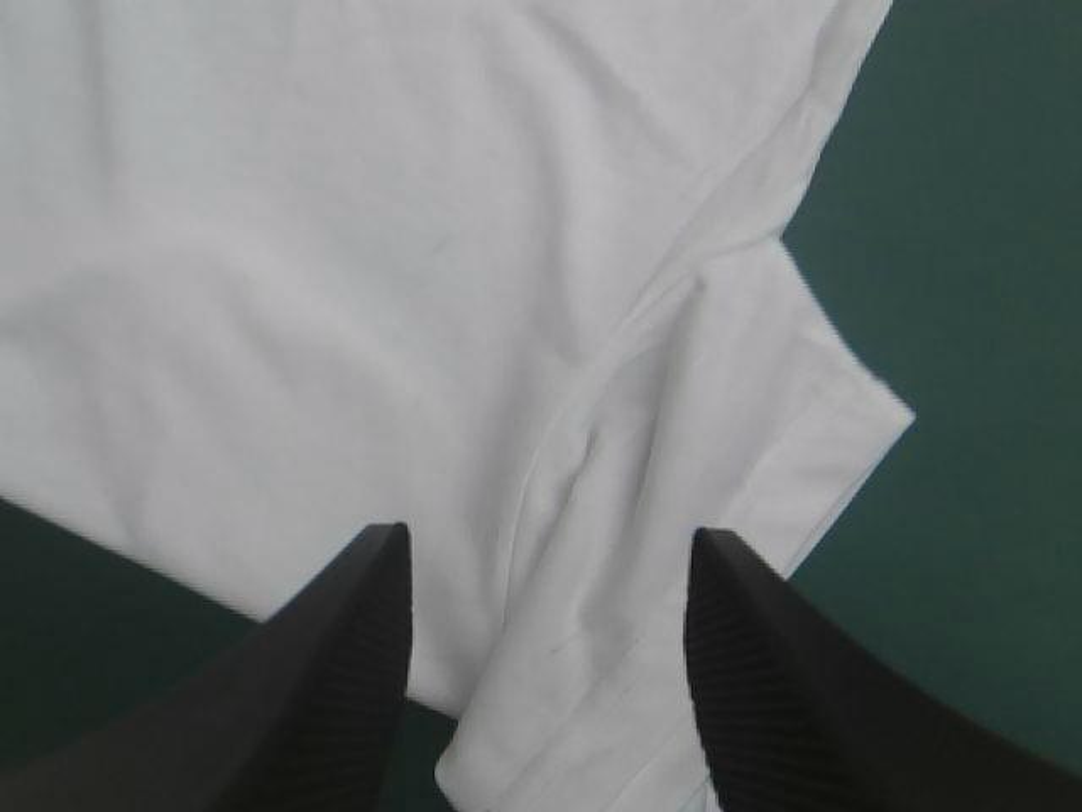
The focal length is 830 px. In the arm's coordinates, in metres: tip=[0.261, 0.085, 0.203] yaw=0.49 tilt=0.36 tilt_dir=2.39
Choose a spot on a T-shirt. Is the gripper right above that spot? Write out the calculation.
T-shirt: pixel (442, 269)
Where the gripper would land: (594, 469)
Offset right in the picture ≈ -0.047 m
Offset up in the picture ≈ 0.058 m
Picture right, in the arm's axes = (cos(yaw), sin(yaw)) = (cos(0.49), sin(0.49)) = (0.882, 0.471)
Picture up, in the arm's axes = (-sin(yaw), cos(yaw)) = (-0.471, 0.882)
Move = offset right * picture right + offset up * picture up = -0.047 * (0.882, 0.471) + 0.058 * (-0.471, 0.882) = (-0.069, 0.029) m
New position = tip + move = (0.261, 0.085) + (-0.069, 0.029) = (0.192, 0.114) m
Distance to move = sqrt((-0.069)^2 + 0.029^2) = 0.075 m
Lined up (within 0.02 m)? 0.075 >= 0.02, so no
